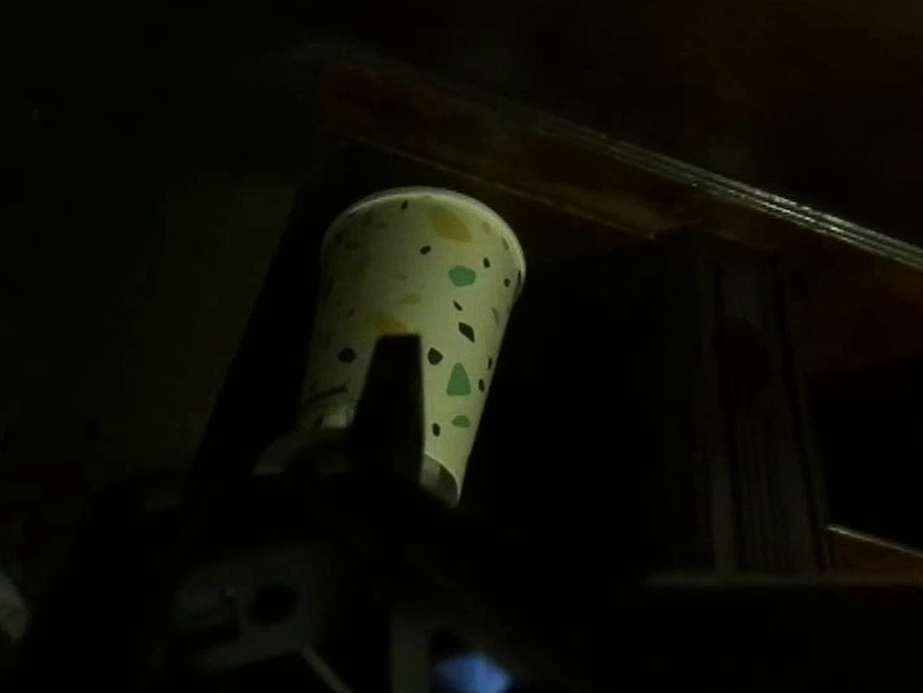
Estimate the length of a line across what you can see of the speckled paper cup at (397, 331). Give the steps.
Real span: about 7.0 cm
Opposite edges: (317, 308), (497, 361)
Span in the image = sqrt((497 - 317)^2 + (361 - 308)^2) = 188 px
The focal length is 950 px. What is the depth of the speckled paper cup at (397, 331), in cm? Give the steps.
Depth = focal length * real span / span in the image = 950 * 7.0 / 188 = 35.4 cm
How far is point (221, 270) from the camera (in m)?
0.260
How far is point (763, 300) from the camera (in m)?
0.365
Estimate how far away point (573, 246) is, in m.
0.390
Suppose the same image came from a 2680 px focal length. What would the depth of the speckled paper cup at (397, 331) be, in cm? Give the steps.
Depth = focal length * real span / span in the image = 2680 * 7.0 / 188 = 99.8 cm
